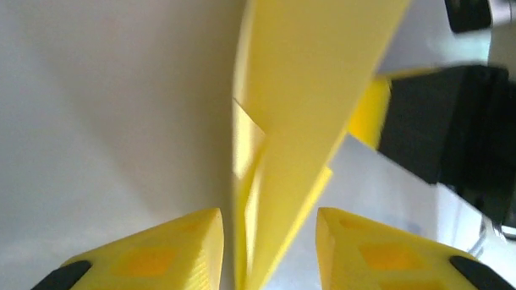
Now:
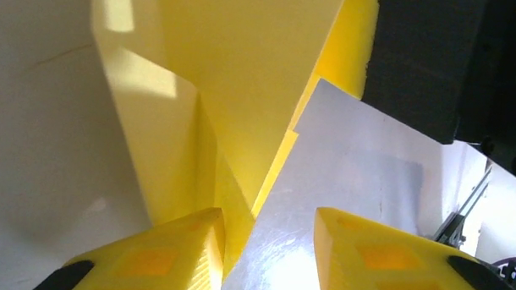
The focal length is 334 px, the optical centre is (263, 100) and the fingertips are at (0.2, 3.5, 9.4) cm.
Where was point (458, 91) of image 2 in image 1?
[440, 149]
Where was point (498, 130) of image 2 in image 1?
[468, 179]
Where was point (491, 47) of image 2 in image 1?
[462, 124]
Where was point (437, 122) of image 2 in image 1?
[426, 168]
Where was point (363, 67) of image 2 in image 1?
[379, 129]
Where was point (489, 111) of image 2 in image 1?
[464, 167]
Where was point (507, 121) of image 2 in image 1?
[475, 174]
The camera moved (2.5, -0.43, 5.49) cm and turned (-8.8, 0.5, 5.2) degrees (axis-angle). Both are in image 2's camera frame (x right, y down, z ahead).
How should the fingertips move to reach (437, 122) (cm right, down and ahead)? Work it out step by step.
Same point in image 1: (426, 168)
Lens distortion: too large to triangulate
Depth ≈ 10.4 cm
Right of the camera = (x − centre x) × depth ÷ focal length = (437 − 263) × 10.4 ÷ 334 = 5.4 cm
Down from the camera = (y − centre y) × depth ÷ focal length = (122 − 100) × 10.4 ÷ 334 = 0.7 cm
From the fingertips = (right, down, depth) − fingertips = (5.4, 0.7, 10.4) − (0.2, 3.5, 9.4) = (5.2, -2.8, 1.0) cm
If I closed now, would that point be between the fingertips? no
